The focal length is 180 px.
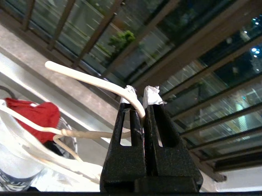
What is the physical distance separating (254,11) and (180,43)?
21.1 centimetres

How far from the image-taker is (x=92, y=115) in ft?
2.81

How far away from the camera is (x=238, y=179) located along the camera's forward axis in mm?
1021

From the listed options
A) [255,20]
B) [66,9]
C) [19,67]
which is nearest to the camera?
[255,20]

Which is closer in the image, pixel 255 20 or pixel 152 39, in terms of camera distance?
pixel 255 20

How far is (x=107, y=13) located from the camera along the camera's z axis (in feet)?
1.96

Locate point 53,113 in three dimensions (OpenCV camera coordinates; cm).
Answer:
(-27.4, 5.5, 60.8)

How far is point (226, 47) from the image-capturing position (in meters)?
0.57

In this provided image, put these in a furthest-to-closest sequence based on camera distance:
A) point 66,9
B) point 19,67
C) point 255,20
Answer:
point 19,67 > point 66,9 > point 255,20

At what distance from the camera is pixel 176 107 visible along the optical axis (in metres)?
0.83

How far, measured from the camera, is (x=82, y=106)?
831 millimetres

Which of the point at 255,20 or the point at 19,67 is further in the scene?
the point at 19,67

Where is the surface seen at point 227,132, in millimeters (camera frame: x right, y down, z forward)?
(460, 166, 852)

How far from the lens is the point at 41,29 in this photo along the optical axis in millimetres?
743

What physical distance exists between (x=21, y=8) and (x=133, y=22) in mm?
473

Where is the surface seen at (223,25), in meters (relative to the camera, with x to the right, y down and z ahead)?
(0.271, -0.215, 0.523)

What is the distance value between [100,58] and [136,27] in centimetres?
22.5

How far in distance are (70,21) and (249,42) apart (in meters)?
0.62

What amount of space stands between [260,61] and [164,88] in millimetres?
344

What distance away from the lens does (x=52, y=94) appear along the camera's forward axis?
2.857 ft

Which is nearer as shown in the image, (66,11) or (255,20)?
(255,20)

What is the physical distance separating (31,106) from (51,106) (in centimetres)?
6.7

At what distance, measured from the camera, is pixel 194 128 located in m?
0.87
